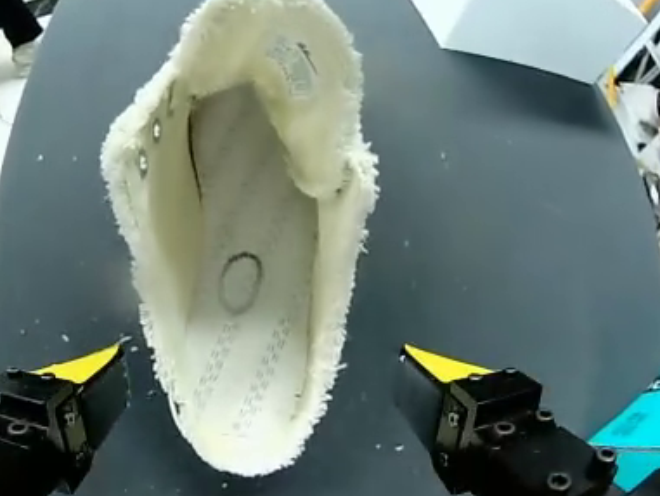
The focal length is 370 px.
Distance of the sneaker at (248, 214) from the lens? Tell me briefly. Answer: 0.197 m or so.
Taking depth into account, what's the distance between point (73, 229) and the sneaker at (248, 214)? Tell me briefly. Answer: It comes to 0.107 m.
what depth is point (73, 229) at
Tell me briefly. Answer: That's 0.177 m.
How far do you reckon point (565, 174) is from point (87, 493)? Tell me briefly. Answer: Roughly 0.444 m.
